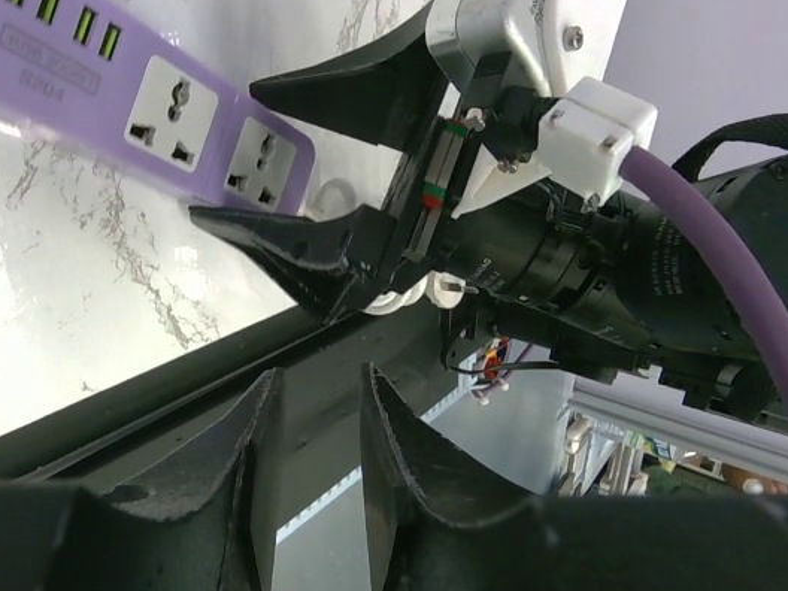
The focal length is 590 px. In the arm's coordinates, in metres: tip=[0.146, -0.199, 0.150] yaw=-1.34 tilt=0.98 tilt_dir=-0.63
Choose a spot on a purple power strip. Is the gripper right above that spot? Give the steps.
Purple power strip: pixel (14, 38)
Spot straight below the gripper: (59, 285)
Offset right in the image ≈ -0.017 m
Offset up in the image ≈ 0.089 m
Image right, in the arm's axes = (cos(yaw), sin(yaw)) = (cos(-1.34), sin(-1.34)) = (0.229, -0.973)
Image up, in the arm's axes = (-sin(yaw), cos(yaw)) = (0.973, 0.229)
Move = offset right × image right + offset up × image up = -0.017 × (0.229, -0.973) + 0.089 × (0.973, 0.229) = (0.083, 0.037) m
Goal = tip + move = (0.146, -0.199) + (0.083, 0.037) = (0.229, -0.162) m
Distance to move = √(0.083² + 0.037²) = 0.091 m
Lined up (within 0.02 m)? 0.091 ≥ 0.02, so no
